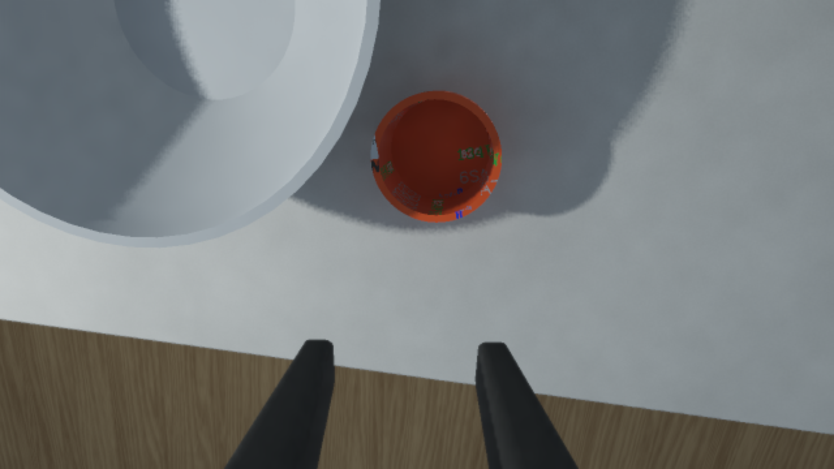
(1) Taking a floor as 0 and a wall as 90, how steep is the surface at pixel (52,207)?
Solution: ~78°
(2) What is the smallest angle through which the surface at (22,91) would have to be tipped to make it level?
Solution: ~54°
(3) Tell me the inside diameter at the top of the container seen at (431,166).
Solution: ~4.5cm
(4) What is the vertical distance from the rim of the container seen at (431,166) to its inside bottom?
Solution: ~2.7cm
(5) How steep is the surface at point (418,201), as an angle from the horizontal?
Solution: ~88°
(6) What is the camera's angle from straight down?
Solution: ~19°
